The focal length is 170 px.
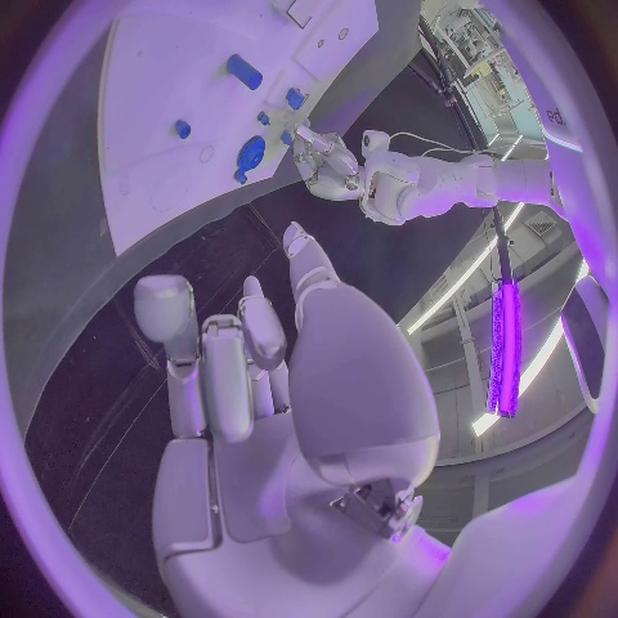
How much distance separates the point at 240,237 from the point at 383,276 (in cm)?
93.1

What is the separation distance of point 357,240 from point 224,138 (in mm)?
997

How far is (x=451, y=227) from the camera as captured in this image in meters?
0.95

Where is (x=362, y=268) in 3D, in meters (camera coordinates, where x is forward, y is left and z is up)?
(1.122, -0.395, 0.218)

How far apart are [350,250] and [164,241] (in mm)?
1035

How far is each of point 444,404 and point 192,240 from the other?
345.6 centimetres

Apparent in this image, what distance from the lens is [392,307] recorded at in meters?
1.19

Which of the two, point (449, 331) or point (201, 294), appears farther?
point (449, 331)

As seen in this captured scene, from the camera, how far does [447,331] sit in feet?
8.09

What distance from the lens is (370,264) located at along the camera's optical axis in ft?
3.63

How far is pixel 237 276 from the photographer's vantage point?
804mm

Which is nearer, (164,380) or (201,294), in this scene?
(164,380)

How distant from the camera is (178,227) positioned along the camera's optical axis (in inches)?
9.72

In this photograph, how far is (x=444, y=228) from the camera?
0.95 m

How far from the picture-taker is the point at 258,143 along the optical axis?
0.24 meters

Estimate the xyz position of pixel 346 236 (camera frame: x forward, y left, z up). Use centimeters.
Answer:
(105.7, -27.7, 37.2)

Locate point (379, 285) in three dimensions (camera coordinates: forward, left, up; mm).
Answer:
(1147, -528, 133)

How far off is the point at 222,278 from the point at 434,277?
1.41 meters

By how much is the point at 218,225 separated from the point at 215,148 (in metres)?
0.64

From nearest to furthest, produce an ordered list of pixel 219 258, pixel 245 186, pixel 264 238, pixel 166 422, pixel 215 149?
pixel 215 149 < pixel 245 186 < pixel 166 422 < pixel 219 258 < pixel 264 238

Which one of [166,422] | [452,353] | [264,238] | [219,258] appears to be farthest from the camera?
[452,353]

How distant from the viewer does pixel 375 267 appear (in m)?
1.11

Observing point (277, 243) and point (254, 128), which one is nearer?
point (254, 128)
